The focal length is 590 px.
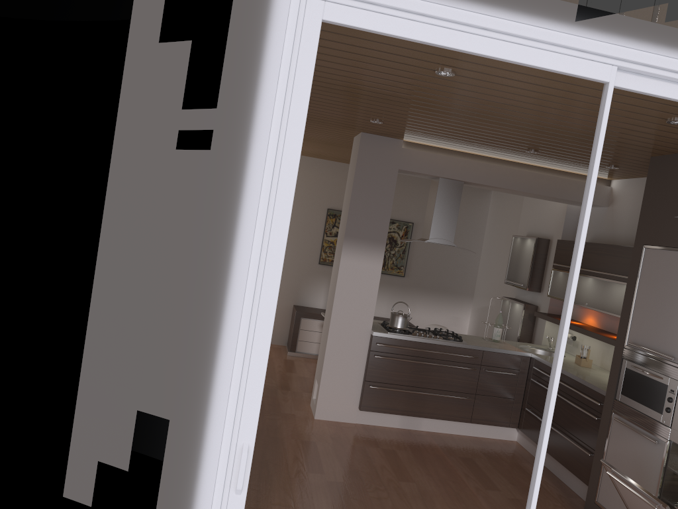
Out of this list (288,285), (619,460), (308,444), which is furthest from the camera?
(288,285)

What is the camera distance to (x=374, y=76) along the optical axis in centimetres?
335

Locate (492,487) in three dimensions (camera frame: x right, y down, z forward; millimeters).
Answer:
(1207, 1825, 4605)

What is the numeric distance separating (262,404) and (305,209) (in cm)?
335

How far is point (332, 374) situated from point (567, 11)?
13.5 feet

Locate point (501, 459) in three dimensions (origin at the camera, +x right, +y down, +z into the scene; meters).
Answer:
(1.45, 1.83, 5.25)

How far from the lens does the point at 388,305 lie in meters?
8.57

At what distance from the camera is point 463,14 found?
193 cm

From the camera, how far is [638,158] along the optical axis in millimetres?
4459

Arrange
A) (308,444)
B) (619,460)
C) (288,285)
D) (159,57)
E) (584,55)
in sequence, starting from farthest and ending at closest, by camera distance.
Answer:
(288,285) → (308,444) → (619,460) → (584,55) → (159,57)

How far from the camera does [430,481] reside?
452cm

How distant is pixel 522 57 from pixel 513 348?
425cm

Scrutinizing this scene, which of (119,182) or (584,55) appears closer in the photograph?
(119,182)

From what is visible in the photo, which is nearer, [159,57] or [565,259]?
[159,57]

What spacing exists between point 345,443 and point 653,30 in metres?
3.96

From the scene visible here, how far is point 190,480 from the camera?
1.91m

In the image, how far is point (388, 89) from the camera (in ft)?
11.8

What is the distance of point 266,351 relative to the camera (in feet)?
6.39

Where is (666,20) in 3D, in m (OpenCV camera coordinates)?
(1.14, -0.81, 2.04)

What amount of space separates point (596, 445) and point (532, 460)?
1.03 meters

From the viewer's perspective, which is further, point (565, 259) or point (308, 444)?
point (565, 259)

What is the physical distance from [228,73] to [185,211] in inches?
17.7

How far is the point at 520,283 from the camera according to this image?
6697mm
